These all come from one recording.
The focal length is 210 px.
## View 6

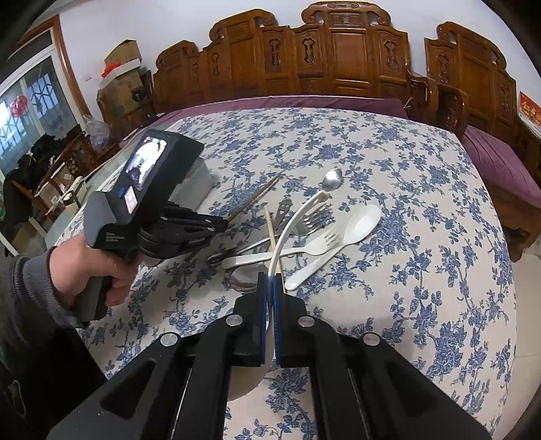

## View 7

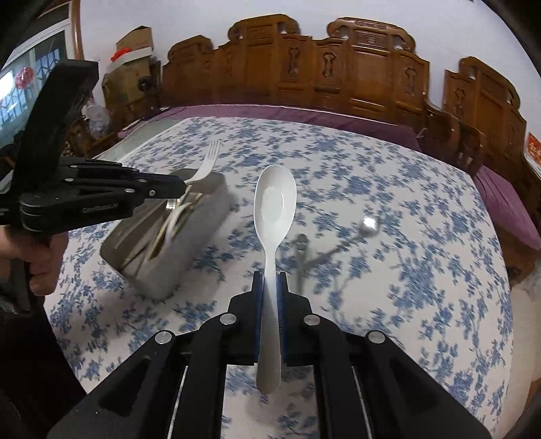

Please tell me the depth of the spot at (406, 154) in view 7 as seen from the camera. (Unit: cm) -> 45.1
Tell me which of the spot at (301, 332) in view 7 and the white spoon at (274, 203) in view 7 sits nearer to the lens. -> spot at (301, 332) in view 7
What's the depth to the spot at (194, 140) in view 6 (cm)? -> 15.1
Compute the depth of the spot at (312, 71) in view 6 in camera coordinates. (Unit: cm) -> 95.7
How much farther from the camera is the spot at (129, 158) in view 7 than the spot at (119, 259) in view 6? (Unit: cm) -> 40.5
